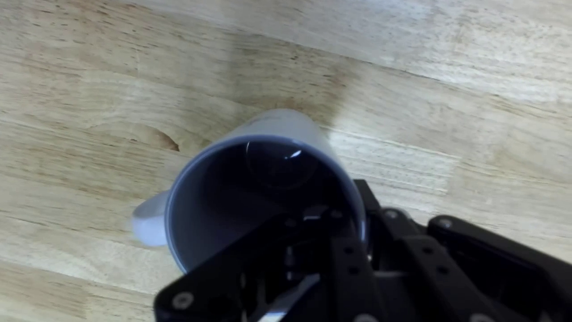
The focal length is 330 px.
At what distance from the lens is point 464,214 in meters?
0.271

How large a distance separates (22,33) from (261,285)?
270 mm

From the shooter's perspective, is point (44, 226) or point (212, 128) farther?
point (44, 226)

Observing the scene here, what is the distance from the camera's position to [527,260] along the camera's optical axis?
0.327ft

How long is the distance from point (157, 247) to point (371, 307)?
10.57 inches

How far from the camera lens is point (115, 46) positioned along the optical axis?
9.56 inches

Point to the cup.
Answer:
[283, 123]

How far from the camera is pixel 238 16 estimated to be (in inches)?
9.09

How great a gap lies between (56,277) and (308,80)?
0.998 feet

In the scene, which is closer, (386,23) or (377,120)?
(386,23)

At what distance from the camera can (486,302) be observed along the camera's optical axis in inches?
2.98

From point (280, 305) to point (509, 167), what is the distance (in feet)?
0.750

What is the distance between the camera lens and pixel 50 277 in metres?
0.319

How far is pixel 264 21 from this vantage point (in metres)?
0.231

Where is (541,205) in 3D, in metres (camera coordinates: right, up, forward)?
(0.204, -0.034, 0.264)

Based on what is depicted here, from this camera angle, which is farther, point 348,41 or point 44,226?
point 44,226

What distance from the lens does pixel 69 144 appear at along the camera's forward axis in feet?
0.889

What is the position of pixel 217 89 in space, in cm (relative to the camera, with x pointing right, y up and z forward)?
(-5.3, 5.6, 24.9)
